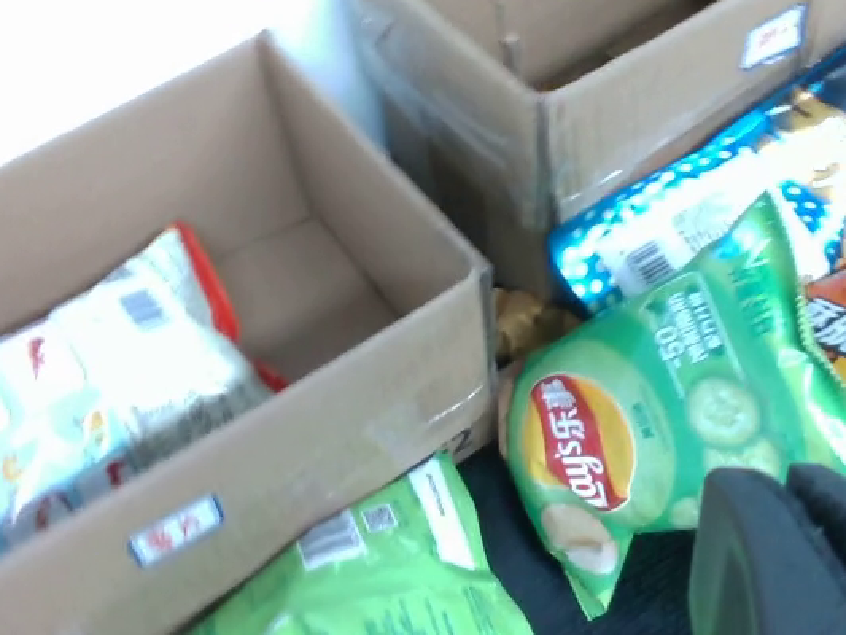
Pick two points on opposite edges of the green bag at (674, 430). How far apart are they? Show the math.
Physical size ≈ 14.4 cm
Endpoints: (524, 505), (824, 357)
Size in pixels = √((824 − 524)² + (505 − 357)²) = 335 px
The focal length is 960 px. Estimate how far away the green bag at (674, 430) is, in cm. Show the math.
Depth = focal length × physical size ÷ size in pixels = 960 × 14.4 ÷ 335 = 41.3 cm
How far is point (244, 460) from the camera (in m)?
0.376
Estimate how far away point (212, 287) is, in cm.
51.3
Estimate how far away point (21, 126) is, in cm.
48.8
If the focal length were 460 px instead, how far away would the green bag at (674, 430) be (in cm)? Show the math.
Depth = focal length × physical size ÷ size in pixels = 460 × 14.4 ÷ 335 = 19.8 cm
